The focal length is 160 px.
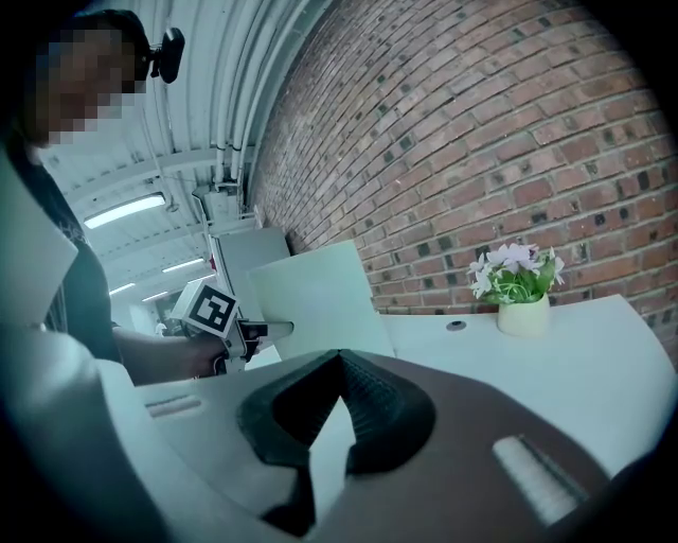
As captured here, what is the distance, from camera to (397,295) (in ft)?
2.12

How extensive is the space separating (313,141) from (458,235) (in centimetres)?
88.0

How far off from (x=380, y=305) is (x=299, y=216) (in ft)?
2.73

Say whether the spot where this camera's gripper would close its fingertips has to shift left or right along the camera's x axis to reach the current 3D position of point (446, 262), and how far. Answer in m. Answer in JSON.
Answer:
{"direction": "right", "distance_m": 0.356}

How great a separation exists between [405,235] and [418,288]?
20.4 cm

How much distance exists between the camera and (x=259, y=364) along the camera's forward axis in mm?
590

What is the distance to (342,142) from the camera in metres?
0.62

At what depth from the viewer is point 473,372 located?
222 millimetres

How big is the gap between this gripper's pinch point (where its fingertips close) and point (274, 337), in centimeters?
20.0

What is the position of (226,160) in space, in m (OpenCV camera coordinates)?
(-1.262, -1.247, 1.392)

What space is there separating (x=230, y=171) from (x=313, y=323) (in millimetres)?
2348

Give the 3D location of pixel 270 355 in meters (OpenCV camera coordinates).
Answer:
(-0.303, 0.387, 0.648)

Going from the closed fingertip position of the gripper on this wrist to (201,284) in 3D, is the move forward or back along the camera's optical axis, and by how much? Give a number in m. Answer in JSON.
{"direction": "forward", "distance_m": 0.075}

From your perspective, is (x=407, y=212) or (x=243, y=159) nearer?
(x=407, y=212)

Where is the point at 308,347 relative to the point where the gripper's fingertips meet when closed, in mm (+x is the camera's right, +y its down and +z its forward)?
(-52, 103, 199)

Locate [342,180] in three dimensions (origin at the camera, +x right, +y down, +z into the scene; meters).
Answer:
(0.024, -0.423, 0.698)

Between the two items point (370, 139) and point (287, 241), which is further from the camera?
point (287, 241)

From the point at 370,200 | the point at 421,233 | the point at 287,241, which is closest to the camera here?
the point at 421,233

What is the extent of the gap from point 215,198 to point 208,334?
269.2cm

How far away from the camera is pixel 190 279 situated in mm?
3686

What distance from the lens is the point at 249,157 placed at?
1.69 metres

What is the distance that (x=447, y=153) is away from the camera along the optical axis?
0.35 metres

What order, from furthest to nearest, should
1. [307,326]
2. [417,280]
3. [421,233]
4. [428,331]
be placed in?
[417,280]
[421,233]
[428,331]
[307,326]

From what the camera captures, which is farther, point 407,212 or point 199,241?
point 199,241

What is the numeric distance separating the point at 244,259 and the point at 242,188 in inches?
64.05

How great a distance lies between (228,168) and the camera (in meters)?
1.58

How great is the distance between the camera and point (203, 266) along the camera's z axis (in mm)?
3691
